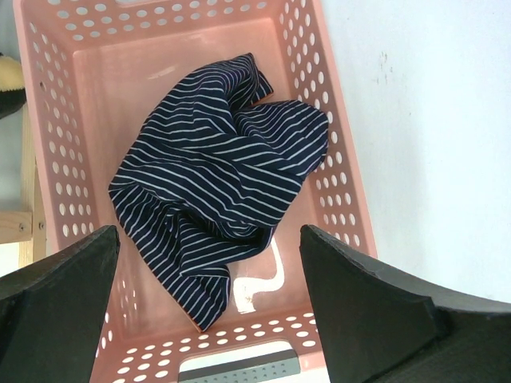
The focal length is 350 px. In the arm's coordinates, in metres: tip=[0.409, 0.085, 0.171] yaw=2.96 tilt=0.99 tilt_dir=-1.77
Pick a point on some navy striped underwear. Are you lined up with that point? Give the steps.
Navy striped underwear: at (226, 153)
Where the gripper would land, going straight down: (205, 230)
Gap right in the image ~ 0.013 m
Gap up in the image ~ 0.048 m
Image right, in the arm's axes = (cos(yaw), sin(yaw)) = (cos(2.96), sin(2.96)) = (-0.984, 0.181)
Image up, in the arm's axes = (-sin(yaw), cos(yaw)) = (-0.181, -0.984)
Move = gap right * image right + gap up * image up = 0.013 * (-0.984, 0.181) + 0.048 * (-0.181, -0.984) = (-0.021, -0.045) m
Target = tip + move = (0.409, 0.085) + (-0.021, -0.045) = (0.388, 0.040) m
Distance to move = sqrt((-0.021)**2 + (-0.045)**2) = 0.050 m
Lined up (within 0.02 m)? 0.050 >= 0.02, so no
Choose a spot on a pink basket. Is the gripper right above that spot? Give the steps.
Pink basket: at (110, 51)
Where the gripper would land, going straight down: (205, 230)
Gap right in the image ~ -0.087 m
Gap up in the image ~ 0.163 m
Image right, in the arm's axes = (cos(yaw), sin(yaw)) = (cos(2.96), sin(2.96)) = (-0.984, 0.181)
Image up, in the arm's axes = (-sin(yaw), cos(yaw)) = (-0.181, -0.984)
Move = gap right * image right + gap up * image up = -0.087 * (-0.984, 0.181) + 0.163 * (-0.181, -0.984) = (0.056, -0.176) m
Target = tip + move = (0.409, 0.085) + (0.056, -0.176) = (0.465, -0.091) m
Distance to move = sqrt(0.056**2 + (-0.176)**2) = 0.185 m
Lined up (within 0.02 m)? 0.185 >= 0.02, so no
